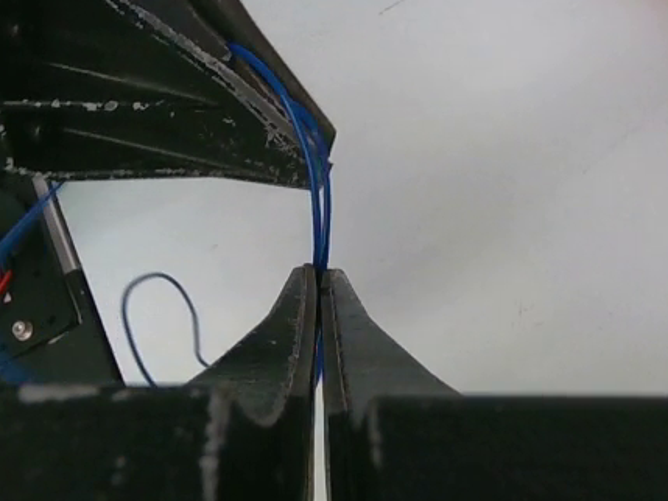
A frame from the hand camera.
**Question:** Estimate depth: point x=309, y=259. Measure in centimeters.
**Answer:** About 43.1cm

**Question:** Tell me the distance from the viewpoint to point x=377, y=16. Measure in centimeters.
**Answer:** About 49.1cm

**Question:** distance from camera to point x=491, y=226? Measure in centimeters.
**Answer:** About 41.8cm

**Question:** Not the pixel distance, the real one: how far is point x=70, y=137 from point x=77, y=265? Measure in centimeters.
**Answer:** About 33.0cm

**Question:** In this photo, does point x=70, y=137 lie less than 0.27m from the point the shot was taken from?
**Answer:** Yes

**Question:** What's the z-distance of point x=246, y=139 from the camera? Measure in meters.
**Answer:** About 0.160m

